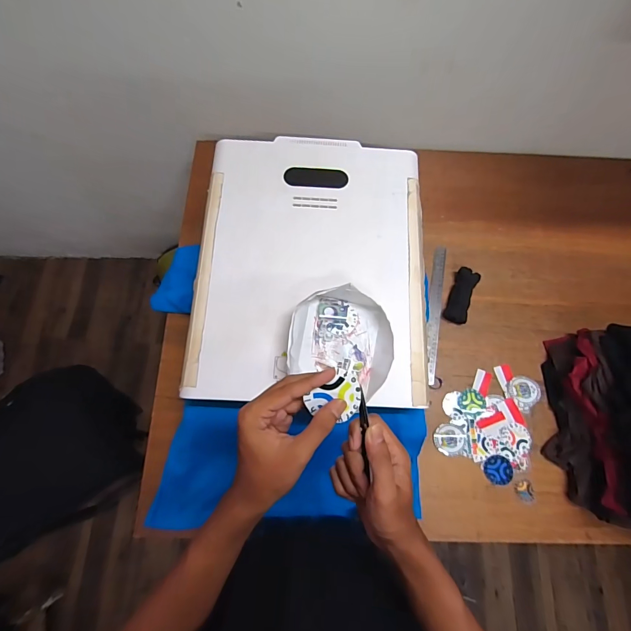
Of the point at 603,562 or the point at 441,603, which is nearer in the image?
the point at 441,603

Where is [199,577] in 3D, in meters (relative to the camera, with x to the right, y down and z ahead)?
(-0.105, 0.239, 0.327)

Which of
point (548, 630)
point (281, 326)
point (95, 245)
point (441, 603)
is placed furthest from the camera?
point (95, 245)

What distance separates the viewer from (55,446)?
0.985 metres

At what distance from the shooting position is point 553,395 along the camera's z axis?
74.3 centimetres

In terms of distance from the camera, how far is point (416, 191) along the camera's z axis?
2.263 ft

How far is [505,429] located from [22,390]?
1.181m

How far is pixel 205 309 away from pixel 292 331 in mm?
166

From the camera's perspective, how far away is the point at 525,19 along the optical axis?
875 mm

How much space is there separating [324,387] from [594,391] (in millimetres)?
603

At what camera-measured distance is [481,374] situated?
762 millimetres

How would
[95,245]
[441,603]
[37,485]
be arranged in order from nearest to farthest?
[441,603] → [37,485] → [95,245]

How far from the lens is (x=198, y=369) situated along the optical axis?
58.3cm

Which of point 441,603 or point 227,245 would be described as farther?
point 227,245

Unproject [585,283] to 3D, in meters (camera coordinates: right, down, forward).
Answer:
(0.619, -0.073, 0.824)

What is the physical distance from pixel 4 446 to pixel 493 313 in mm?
1248

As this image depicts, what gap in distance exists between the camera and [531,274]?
0.832 meters

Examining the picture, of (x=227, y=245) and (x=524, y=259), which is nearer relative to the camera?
(x=227, y=245)

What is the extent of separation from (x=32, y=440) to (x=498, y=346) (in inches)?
46.95

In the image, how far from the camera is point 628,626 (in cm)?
131.5

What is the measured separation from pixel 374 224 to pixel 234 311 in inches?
11.72

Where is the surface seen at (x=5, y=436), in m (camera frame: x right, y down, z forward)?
(-0.796, 0.310, 0.922)

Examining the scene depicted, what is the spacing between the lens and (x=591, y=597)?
4.343 ft
